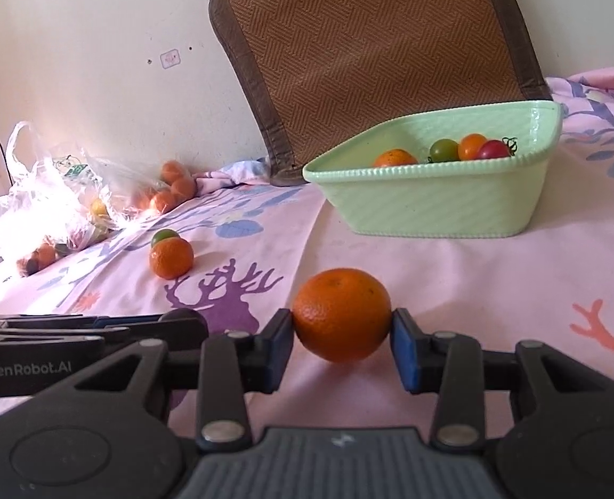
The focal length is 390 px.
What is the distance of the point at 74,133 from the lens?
2.043ft

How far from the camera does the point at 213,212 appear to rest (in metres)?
0.453

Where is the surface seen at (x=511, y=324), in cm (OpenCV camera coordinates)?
(8.8, 3.4, 15.5)

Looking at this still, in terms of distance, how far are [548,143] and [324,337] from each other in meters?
0.153

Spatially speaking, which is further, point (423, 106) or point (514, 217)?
point (423, 106)

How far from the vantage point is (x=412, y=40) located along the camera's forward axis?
0.427 m

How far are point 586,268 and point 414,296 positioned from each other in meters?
0.091

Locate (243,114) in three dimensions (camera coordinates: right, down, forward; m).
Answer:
(-0.094, -0.193, 0.546)

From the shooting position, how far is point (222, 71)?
0.521m

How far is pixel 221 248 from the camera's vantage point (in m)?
0.340

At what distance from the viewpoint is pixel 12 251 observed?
503mm

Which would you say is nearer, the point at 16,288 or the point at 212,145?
the point at 16,288

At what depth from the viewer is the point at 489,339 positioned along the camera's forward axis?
0.153 meters

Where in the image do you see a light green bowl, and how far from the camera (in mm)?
(428,207), 223 mm

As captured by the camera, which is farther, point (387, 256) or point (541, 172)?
point (387, 256)

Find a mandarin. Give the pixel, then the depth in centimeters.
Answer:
[341, 313], 13.0 centimeters

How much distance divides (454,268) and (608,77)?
416mm

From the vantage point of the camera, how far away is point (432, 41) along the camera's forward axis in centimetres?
42.0

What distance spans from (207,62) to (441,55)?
1.069ft
